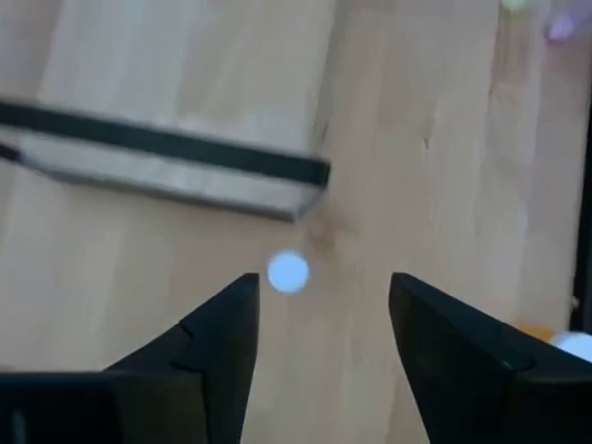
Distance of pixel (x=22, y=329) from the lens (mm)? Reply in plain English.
Pixel (x=22, y=329) is at a depth of 302 millimetres.
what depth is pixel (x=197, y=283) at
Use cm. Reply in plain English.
Pixel (x=197, y=283) sits 31.7 centimetres from the camera.
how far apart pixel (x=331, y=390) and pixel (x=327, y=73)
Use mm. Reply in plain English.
Between pixel (x=331, y=390) and pixel (x=327, y=73), the distance is 262 millimetres.
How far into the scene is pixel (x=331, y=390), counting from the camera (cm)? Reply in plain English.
Looking through the camera, pixel (x=331, y=390) is about 31.7 centimetres away.
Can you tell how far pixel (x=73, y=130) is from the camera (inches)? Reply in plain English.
The distance between the lens and pixel (x=73, y=130) is 5.5 inches.
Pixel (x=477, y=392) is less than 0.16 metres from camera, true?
Yes
